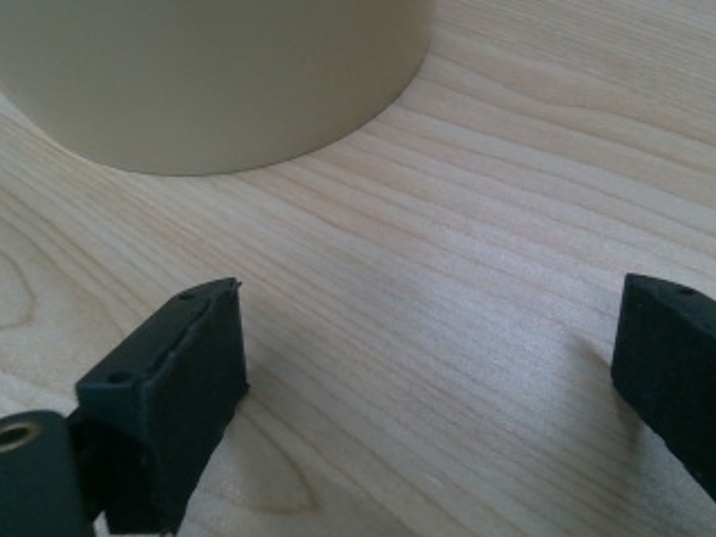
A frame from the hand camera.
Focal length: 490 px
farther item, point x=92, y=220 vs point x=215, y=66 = Point x=92, y=220
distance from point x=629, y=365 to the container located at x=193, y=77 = 101 mm
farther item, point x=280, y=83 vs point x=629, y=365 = Point x=280, y=83
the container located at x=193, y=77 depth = 103 mm
